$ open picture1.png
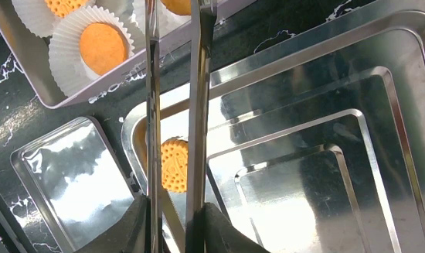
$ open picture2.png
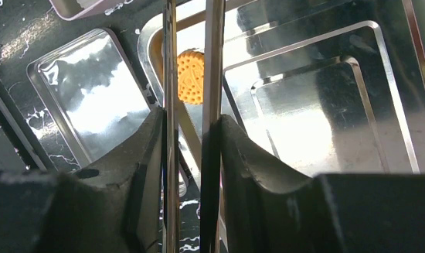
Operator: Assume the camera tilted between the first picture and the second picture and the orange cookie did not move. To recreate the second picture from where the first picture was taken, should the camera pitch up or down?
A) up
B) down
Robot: B
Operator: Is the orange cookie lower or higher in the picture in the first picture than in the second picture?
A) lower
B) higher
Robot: A
